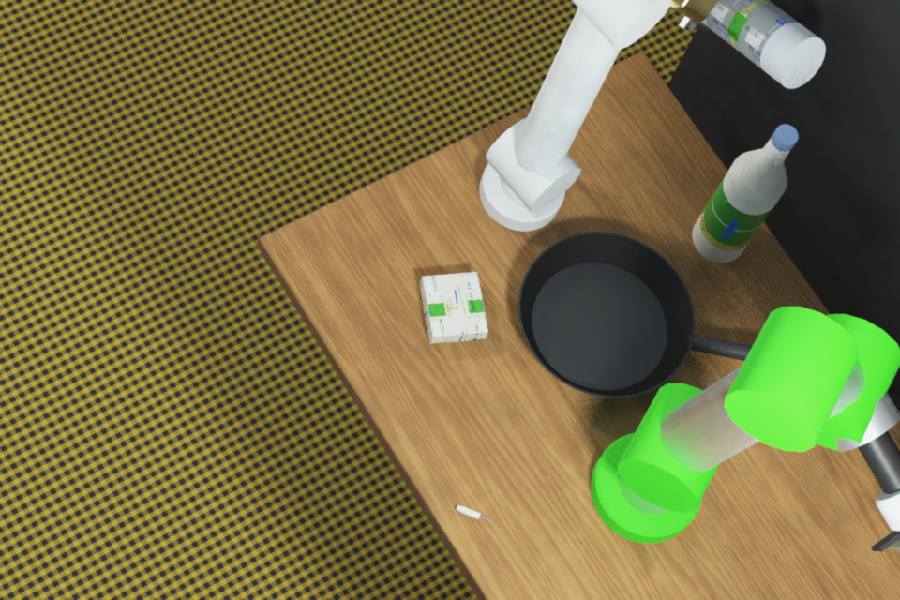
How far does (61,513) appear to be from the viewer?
341.5 cm

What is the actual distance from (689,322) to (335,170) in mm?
1165

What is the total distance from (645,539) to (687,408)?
0.283m

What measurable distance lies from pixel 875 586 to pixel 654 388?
0.384 metres

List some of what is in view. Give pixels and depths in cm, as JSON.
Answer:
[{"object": "bottle", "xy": [744, 199], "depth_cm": 267.9}]

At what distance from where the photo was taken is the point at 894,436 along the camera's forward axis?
2.780 meters

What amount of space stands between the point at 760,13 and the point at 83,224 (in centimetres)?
143.0

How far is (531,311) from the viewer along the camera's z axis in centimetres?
275.5

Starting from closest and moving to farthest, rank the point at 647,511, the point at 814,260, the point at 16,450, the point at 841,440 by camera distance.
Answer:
1. the point at 841,440
2. the point at 647,511
3. the point at 814,260
4. the point at 16,450

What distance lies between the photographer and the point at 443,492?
264.0 cm

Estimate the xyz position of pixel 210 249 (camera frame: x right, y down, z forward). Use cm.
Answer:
(-42.3, -8.9, 365.2)

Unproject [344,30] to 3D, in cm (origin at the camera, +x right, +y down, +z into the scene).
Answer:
(-19.8, -50.6, 387.9)

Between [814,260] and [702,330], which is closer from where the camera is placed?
[702,330]

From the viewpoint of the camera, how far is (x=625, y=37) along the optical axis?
2384 millimetres

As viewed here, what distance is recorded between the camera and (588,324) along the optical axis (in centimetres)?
276.6

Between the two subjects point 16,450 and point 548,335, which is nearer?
point 548,335

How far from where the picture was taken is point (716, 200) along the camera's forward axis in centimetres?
274.4

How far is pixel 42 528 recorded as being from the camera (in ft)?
11.153
